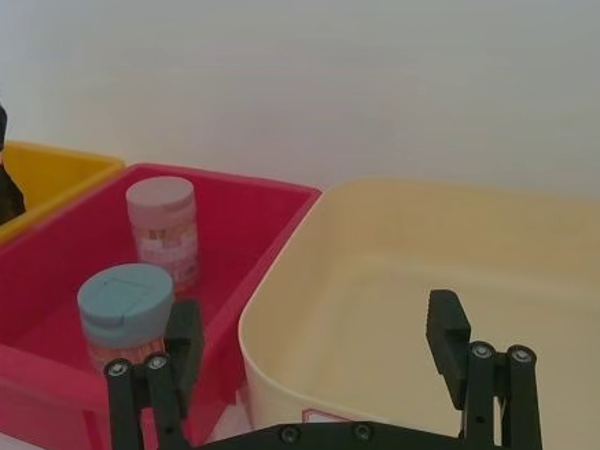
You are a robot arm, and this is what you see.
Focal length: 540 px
Question: distance from camera to point (113, 329)? I need it in millimetres. Return JSON.
Answer: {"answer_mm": 270}

Question: How far is point (242, 133) from where the picture was taken? I need it in millimetres. Return JSON.
Answer: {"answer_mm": 528}

Question: Checking: how far is point (300, 40) from my camera right now? I need it in millimetres. Return JSON.
Answer: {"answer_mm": 464}

Question: Say the depth of point (212, 232). I need it in millimetres. Return JSON.
Answer: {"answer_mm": 475}

Question: Checking: how far is point (37, 55) from my camera right now? I need it in millimetres. Return JSON.
Answer: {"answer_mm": 563}

Question: Depth of point (398, 4) from the viewer? I need it in millimetres. Return JSON.
Answer: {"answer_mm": 428}

Question: How far is point (242, 133) to point (212, 232)? I need it in millimetres. Return JSON.
Answer: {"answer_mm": 112}

